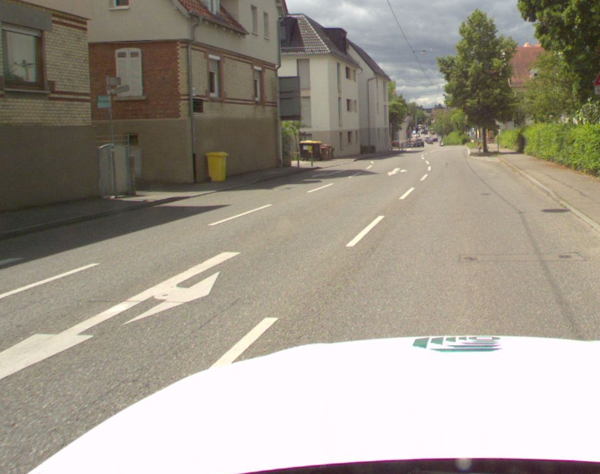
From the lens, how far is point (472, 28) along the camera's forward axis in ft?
123

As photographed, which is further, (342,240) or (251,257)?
(342,240)

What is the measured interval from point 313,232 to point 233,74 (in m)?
16.1

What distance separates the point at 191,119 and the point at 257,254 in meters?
14.0

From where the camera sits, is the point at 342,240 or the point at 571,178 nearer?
the point at 342,240

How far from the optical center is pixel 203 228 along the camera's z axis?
1030cm

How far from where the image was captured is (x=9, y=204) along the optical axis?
1368cm

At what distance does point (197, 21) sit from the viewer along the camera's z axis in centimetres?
2019

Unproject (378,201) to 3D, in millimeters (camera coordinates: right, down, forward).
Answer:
(1916, -805, 13022)

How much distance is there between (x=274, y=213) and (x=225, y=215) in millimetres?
977

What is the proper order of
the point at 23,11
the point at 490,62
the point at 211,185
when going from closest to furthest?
the point at 23,11 → the point at 211,185 → the point at 490,62

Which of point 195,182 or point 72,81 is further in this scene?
point 195,182

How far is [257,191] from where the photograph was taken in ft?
58.2

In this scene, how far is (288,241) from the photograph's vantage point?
8446 mm

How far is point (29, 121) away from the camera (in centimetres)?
1406

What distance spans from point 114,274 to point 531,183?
12369 mm

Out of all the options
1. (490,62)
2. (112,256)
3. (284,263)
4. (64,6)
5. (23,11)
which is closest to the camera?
(284,263)

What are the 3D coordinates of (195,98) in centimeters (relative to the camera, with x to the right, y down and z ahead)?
(-365, -503, 2084)

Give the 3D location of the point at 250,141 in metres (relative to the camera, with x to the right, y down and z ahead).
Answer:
(-2.05, -4.29, 25.47)

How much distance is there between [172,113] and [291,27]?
23.8 m

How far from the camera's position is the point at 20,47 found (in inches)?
558

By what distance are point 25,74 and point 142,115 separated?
22.1 ft

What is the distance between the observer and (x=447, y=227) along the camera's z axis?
28.8ft
